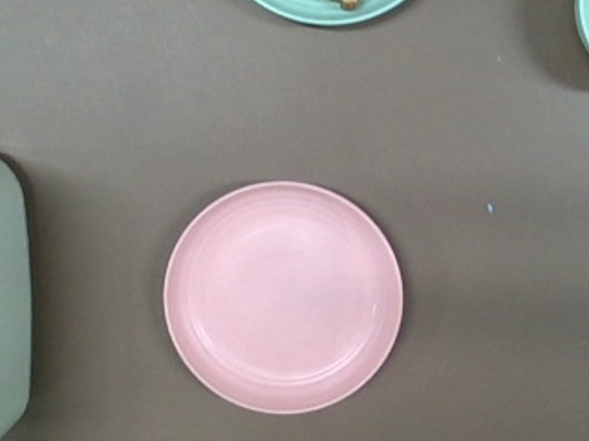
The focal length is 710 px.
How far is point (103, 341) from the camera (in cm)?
62.1
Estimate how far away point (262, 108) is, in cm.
58.9
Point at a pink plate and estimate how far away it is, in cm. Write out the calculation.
Pixel: (282, 275)
Edges: (165, 297), (401, 297)
Size in pixels = 401 - 165 = 236 px
Actual size: about 20.0 cm
Depth = focal length * actual size / size in pixels = 710 * 20.0 / 236 = 60.2 cm
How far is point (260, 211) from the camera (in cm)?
59.8
